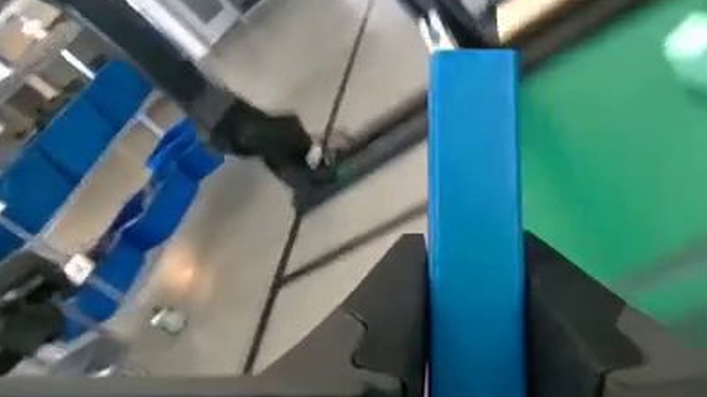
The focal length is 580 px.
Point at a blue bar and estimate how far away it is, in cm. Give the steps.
Location: (472, 245)
Opposite edges: (427, 255), (524, 254)
Size in the image = √((524 - 427)² + (255 - 254)²) = 97 px
Physical size ≈ 1.4 cm
Depth = focal length · physical size / size in the image = 580 · 1.4 / 97 = 8.4 cm
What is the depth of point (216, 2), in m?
5.10
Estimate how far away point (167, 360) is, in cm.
267.7
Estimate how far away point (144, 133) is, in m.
3.73
